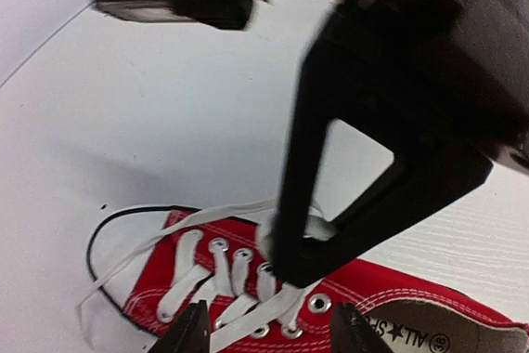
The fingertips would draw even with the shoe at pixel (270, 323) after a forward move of 1 in.
